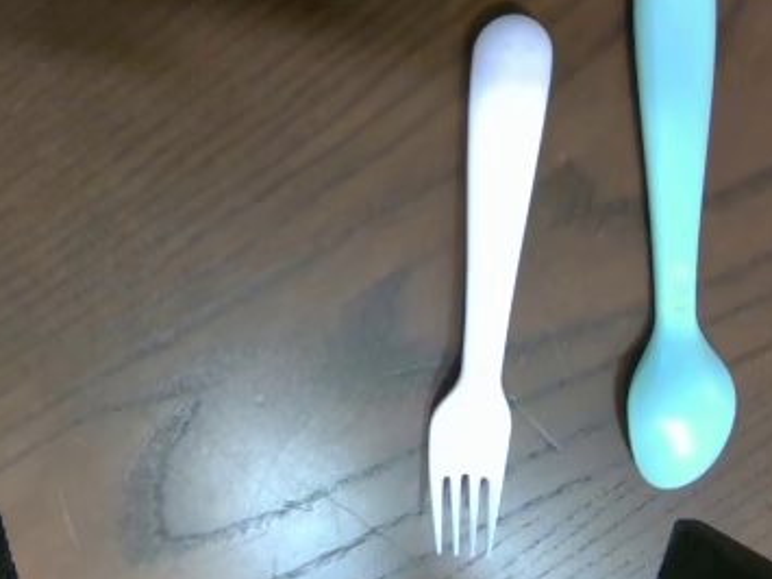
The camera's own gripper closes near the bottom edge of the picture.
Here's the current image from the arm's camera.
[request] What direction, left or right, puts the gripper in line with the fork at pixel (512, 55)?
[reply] Confirmed: right.
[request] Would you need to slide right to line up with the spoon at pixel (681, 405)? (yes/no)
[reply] Yes.
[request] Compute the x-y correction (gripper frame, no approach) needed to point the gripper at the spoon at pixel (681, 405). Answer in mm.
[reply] It's 107 millimetres to the right and 42 millimetres down.
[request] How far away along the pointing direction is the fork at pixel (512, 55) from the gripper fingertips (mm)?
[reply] About 129 millimetres along the axis.
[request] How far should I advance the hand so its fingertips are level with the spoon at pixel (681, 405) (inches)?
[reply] Estimated 4.3 inches.
